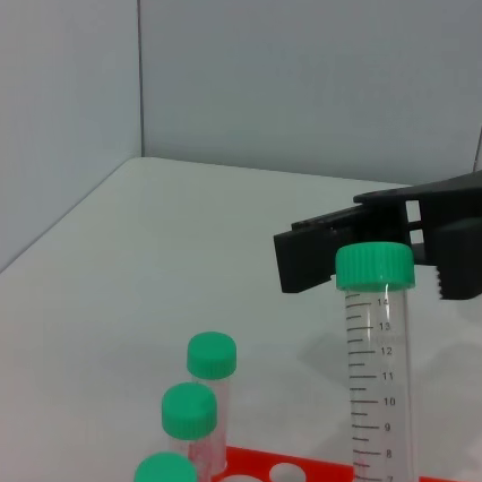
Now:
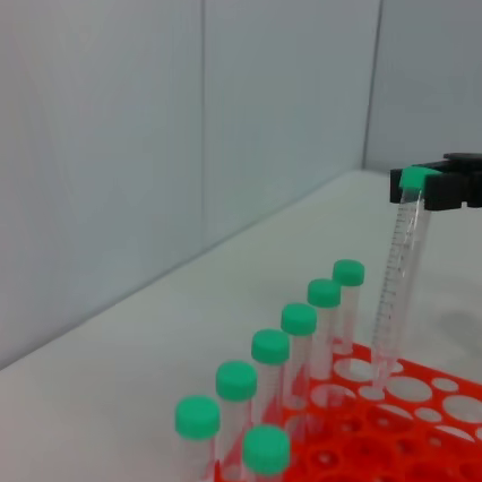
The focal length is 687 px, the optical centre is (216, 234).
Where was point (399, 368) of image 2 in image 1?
[300, 477]
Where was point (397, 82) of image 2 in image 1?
[169, 46]
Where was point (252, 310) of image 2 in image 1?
[48, 394]
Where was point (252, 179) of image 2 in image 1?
[12, 192]
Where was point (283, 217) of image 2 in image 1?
[61, 235]
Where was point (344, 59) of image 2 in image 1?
[105, 20]
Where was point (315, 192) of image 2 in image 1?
[94, 193]
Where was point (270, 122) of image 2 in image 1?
[25, 112]
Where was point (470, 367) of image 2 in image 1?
[350, 414]
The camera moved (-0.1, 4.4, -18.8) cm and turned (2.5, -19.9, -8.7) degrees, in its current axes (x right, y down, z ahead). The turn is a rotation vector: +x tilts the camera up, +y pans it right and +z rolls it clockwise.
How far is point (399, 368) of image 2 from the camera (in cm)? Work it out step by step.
Match in image 1: (300, 477)
Lens distortion: small
With the camera's turn undone = (300, 477) rotated by (-2.5, 19.9, 8.7) degrees = (520, 569)
Shift in y = 569 - 368 = 201 px
Pixels from centre = 569 - 234 = 335 px
Depth = (focal length * move down - pixels from centre * move ahead) / shift = (687 * 4.4 - 335 * (-18.8)) / 201 = (3022.8 - (-6298)) / 201 = 9320.8 / 201 = 46.4 cm
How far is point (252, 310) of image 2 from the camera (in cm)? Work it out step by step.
Match in image 1: (48, 394)
Lens distortion: small
With the camera's turn undone = (48, 394) rotated by (-2.5, 19.9, 8.7) degrees = (265, 412)
Shift in y = 412 - 310 = 102 px
Pixels from centre = 412 - 234 = 178 px
Depth = (focal length * move down - pixels from centre * move ahead) / shift = (687 * 4.4 - 178 * (-18.8)) / 102 = (3022.8 - (-3346.4)) / 102 = 6369.2 / 102 = 62.4 cm
